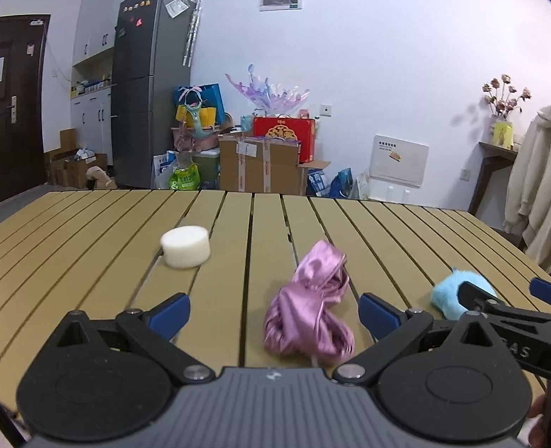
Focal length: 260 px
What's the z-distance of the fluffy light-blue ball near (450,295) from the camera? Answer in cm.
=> 23.3 centimeters
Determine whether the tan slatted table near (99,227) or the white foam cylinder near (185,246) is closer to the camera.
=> The white foam cylinder
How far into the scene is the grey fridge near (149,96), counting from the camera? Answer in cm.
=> 170.2 centimeters
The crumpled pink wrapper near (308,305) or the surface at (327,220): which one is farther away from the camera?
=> The surface at (327,220)
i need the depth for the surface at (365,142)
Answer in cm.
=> 186.8 centimeters
